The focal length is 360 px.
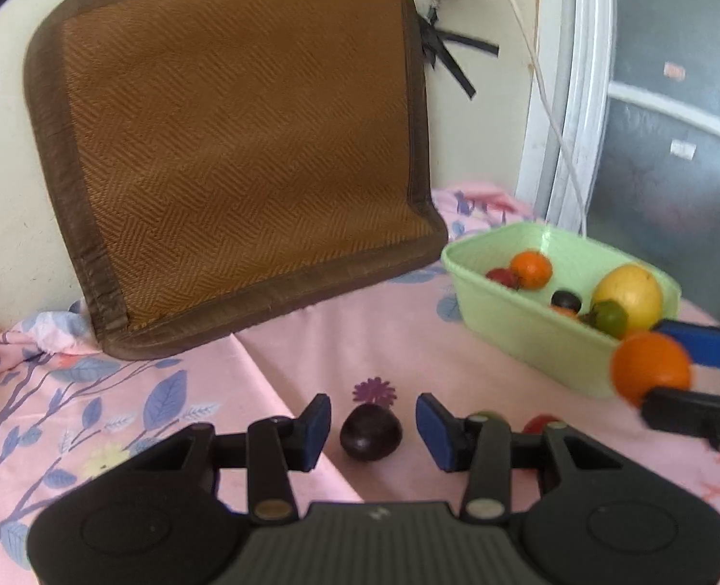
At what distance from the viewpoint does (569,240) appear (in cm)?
30.7

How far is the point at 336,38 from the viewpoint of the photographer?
277mm

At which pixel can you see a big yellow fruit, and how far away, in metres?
(628,296), 0.203 metres

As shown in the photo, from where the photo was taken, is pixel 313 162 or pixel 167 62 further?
pixel 313 162

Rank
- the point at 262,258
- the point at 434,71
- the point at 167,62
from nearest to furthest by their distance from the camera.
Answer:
the point at 167,62 < the point at 262,258 < the point at 434,71

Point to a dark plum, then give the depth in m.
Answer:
(370,433), 0.152 m

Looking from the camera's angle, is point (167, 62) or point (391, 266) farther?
point (391, 266)

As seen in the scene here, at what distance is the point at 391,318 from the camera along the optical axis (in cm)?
27.0

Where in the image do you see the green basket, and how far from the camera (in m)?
[524,325], 0.202 m

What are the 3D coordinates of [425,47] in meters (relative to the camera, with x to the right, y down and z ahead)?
(0.071, -0.286, 0.341)

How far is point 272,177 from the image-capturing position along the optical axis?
1.025ft

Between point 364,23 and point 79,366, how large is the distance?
1.293 ft

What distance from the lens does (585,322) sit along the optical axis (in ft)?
0.657

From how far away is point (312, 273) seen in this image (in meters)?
0.311

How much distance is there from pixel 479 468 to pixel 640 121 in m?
0.567

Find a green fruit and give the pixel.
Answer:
(486, 415)

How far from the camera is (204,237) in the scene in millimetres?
299

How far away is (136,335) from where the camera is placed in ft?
0.788

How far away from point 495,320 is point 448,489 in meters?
0.118

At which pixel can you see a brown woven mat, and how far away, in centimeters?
[235,147], 28.1 centimeters

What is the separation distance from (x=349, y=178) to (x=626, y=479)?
1.149 ft

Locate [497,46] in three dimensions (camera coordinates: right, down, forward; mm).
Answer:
(192, -365, 406)
